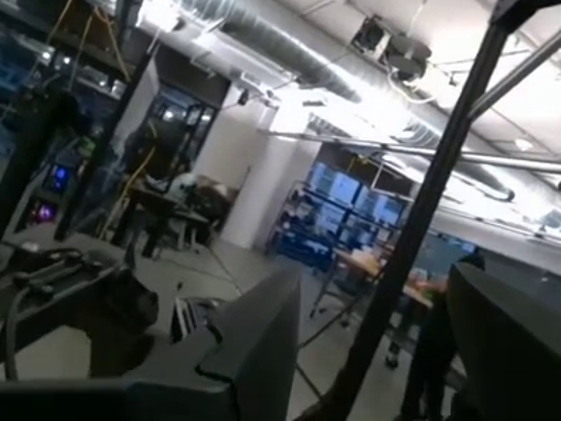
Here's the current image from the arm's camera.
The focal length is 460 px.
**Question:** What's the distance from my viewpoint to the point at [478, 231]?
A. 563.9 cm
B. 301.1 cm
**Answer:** A.

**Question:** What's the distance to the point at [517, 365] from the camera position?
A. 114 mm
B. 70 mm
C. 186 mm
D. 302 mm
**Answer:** B.

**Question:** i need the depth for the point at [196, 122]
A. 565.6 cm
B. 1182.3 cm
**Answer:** A.

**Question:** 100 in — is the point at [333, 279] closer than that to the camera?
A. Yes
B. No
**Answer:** B.

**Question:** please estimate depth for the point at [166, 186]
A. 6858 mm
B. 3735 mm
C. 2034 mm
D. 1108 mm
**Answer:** B.

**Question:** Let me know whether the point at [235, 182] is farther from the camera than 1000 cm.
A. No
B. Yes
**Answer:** A.

